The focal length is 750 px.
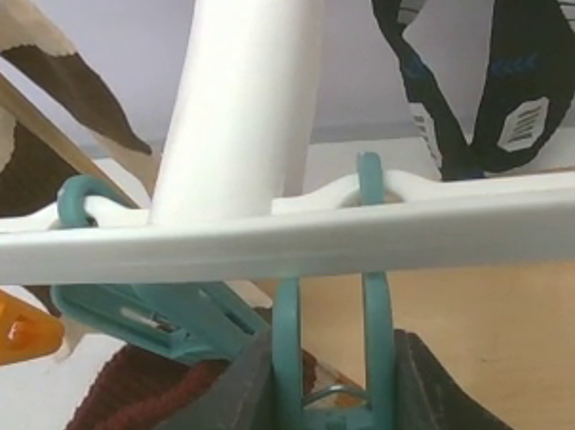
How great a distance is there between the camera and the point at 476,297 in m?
0.60

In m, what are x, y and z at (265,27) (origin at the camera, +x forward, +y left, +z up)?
(0.164, 0.004, 0.039)

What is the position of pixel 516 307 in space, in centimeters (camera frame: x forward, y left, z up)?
(57.9, -18.2, -7.2)

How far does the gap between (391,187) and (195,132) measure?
0.04m

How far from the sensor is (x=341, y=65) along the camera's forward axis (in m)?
0.69

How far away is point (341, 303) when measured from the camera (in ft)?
2.11

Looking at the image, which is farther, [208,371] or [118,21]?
[118,21]

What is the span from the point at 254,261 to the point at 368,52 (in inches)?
21.82

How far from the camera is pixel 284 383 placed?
130mm

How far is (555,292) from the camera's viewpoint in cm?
57.5

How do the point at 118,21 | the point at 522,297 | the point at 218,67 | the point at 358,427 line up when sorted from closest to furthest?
the point at 358,427 → the point at 218,67 → the point at 522,297 → the point at 118,21

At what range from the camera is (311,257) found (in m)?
0.14

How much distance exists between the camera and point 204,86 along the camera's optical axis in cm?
15.7

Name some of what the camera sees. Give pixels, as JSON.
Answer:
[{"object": "teal clothespin", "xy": [347, 408]}]

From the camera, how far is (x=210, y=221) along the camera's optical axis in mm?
142

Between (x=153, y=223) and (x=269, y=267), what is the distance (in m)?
0.02

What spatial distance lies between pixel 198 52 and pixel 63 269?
0.05 meters

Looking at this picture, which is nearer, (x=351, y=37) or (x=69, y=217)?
(x=69, y=217)
